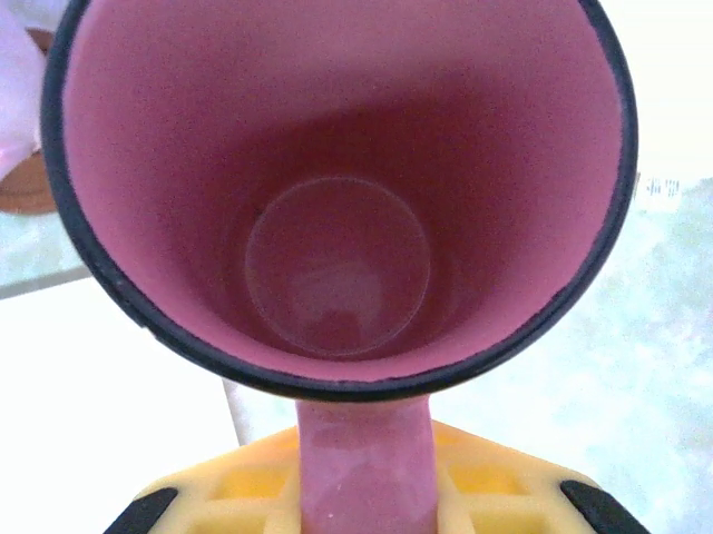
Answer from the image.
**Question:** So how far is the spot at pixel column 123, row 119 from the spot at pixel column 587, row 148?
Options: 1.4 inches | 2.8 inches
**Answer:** 2.8 inches

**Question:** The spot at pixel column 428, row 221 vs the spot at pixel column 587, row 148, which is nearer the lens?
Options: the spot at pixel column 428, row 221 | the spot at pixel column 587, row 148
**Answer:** the spot at pixel column 587, row 148

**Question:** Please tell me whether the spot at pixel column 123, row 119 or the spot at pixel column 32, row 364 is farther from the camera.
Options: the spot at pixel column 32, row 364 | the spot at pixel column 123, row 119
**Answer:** the spot at pixel column 32, row 364

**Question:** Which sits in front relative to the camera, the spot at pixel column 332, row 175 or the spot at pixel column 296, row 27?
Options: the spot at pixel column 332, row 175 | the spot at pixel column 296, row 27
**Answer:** the spot at pixel column 296, row 27

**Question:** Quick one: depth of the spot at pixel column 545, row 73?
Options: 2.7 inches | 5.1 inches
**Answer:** 2.7 inches

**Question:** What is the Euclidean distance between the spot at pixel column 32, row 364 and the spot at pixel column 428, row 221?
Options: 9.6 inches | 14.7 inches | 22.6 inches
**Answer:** 9.6 inches

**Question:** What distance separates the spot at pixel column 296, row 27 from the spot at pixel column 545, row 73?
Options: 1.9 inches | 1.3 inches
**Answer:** 1.9 inches

